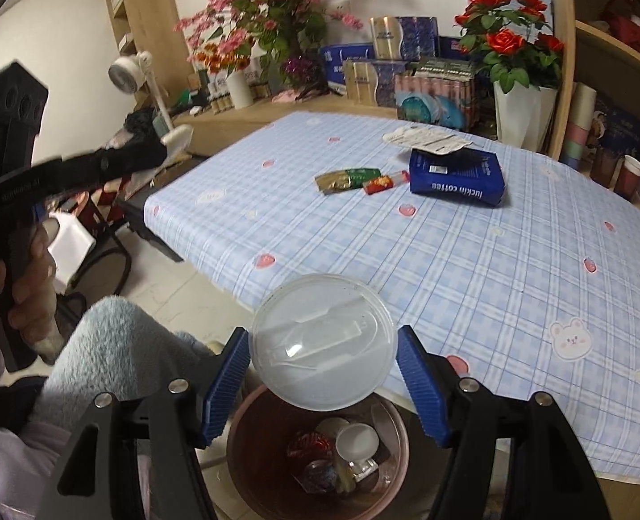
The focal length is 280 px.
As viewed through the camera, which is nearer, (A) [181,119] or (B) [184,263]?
(B) [184,263]

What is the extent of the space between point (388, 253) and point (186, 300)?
91.6cm

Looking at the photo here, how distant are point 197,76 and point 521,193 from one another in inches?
81.07

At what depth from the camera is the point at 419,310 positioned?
0.27 meters

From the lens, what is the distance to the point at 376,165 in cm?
47.5

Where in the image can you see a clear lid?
(321, 341)

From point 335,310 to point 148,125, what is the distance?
78.36 inches

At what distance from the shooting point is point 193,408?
2.69 inches

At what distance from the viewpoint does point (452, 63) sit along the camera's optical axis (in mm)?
576

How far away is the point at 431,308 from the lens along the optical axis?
0.868 ft

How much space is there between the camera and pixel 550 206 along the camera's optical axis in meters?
0.33

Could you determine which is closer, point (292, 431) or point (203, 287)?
point (292, 431)

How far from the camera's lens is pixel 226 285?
14.09 inches

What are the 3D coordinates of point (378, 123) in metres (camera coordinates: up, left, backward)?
(0.344, -0.147, -0.624)

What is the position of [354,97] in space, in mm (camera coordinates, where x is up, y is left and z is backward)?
(590, -121, -866)

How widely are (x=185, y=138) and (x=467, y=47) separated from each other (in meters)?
0.60

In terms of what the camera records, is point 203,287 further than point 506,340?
Yes

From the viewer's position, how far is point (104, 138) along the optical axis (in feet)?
4.93

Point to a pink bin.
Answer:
(395,428)
